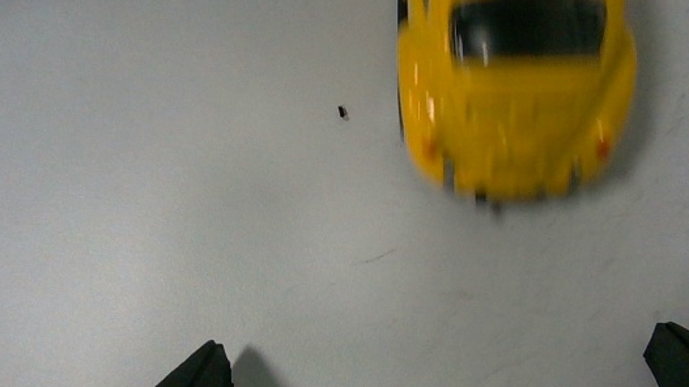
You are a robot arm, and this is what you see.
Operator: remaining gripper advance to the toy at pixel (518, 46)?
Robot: The toy at pixel (518, 46) is 1.5 centimeters ahead.
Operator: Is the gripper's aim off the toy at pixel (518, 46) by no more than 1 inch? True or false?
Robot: False.
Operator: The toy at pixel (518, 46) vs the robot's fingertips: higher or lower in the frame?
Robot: In the frame, the toy at pixel (518, 46) appears higher than the robot's fingertips.
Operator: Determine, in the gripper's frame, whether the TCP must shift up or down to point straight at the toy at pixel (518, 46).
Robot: Shift up.
